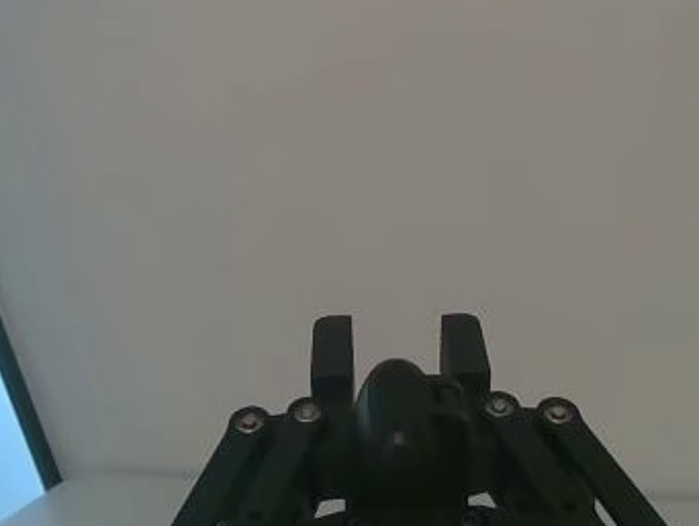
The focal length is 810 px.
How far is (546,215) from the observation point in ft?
1.909

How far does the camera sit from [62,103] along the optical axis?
0.737m

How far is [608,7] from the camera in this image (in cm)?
50.3

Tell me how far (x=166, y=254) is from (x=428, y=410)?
2.127 feet

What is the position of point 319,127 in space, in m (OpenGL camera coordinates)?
(-0.023, 0.107, -0.632)

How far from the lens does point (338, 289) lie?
0.691 meters

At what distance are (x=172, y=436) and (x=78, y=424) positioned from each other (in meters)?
0.133

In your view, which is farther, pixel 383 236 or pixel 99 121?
pixel 99 121

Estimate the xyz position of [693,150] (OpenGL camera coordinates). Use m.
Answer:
(0.227, 0.074, -0.519)

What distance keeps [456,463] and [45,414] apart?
89.7cm

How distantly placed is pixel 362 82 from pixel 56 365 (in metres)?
0.511

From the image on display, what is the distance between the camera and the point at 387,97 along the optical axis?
0.596m

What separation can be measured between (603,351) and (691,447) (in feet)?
0.321

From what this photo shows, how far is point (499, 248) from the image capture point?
2.001 ft

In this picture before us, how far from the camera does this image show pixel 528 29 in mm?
531

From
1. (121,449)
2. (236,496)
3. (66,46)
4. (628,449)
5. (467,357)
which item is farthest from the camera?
(121,449)

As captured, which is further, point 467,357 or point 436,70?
point 436,70

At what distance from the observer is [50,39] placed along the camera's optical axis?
71.2cm

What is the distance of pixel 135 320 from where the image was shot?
81.4 centimetres

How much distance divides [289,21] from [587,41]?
0.739ft

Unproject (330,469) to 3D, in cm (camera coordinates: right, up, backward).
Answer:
(-0.3, -3.6, -14.5)

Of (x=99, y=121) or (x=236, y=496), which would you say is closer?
(x=236, y=496)

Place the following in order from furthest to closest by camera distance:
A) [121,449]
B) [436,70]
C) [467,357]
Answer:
[121,449]
[436,70]
[467,357]
